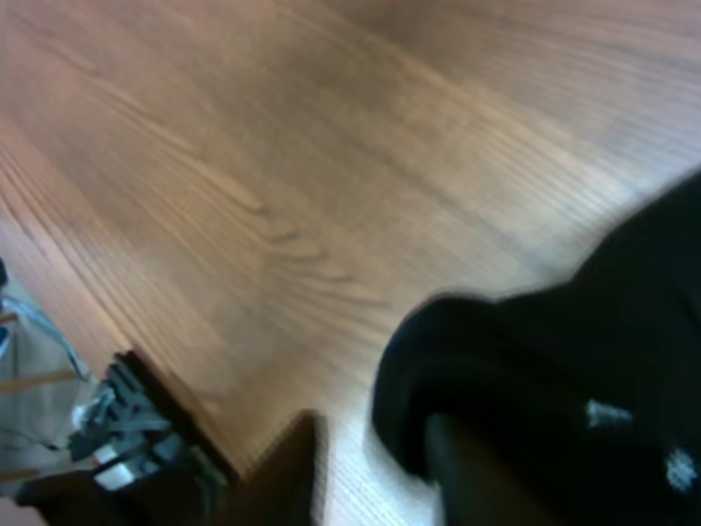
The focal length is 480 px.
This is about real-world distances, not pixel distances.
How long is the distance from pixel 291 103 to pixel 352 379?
0.751 feet

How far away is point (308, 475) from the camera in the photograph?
73mm

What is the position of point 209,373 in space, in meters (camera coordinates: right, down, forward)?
(-0.126, 0.099, 0.434)

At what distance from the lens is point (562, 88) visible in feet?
0.966

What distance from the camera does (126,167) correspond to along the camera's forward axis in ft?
1.607

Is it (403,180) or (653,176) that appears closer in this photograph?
(653,176)

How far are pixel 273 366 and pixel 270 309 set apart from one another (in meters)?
0.048

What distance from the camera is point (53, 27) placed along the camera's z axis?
1.815ft

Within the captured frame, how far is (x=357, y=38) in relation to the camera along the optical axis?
366mm

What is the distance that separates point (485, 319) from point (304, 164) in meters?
0.190

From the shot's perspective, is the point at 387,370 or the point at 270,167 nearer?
the point at 387,370

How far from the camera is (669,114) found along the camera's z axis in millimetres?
267

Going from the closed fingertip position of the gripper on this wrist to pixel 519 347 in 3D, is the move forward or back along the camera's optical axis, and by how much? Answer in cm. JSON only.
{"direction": "forward", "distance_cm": 19.5}

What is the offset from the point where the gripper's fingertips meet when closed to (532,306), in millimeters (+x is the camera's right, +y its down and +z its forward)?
(110, -7, 199)

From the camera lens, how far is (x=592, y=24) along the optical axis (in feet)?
0.942

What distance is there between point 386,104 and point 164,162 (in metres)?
0.235

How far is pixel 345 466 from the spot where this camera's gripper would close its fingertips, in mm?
298

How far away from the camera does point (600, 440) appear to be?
0.267m

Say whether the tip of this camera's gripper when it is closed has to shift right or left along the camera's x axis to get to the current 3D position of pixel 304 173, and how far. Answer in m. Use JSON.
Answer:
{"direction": "left", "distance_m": 0.042}

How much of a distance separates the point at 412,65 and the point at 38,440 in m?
2.133

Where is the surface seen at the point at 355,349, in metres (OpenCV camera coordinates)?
(0.004, 0.066, 0.363)

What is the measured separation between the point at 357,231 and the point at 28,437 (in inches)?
82.86

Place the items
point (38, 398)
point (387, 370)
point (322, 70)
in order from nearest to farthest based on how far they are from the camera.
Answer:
point (387, 370)
point (322, 70)
point (38, 398)

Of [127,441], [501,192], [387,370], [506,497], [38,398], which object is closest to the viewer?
[506,497]

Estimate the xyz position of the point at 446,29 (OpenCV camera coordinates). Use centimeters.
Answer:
(6.8, -16.6, 33.2)

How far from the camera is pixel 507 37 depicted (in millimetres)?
312

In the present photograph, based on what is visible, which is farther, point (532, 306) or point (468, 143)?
point (468, 143)
